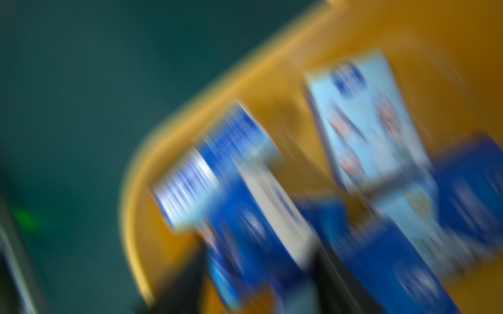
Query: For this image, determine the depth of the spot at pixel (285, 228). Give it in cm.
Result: 8.6
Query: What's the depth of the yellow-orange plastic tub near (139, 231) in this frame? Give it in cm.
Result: 9.8
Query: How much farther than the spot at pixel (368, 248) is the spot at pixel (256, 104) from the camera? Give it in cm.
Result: 3.0
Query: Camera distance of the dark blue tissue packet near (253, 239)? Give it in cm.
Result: 9.1
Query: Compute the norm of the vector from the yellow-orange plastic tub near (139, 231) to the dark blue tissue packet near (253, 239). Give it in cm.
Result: 6.4
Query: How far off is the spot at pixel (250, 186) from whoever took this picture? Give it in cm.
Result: 9.4
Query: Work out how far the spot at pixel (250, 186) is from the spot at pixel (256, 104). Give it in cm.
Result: 5.5
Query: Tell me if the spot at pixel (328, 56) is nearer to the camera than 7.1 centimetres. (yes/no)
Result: no
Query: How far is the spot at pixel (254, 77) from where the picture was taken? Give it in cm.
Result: 9.9
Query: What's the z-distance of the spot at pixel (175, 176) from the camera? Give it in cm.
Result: 10.6
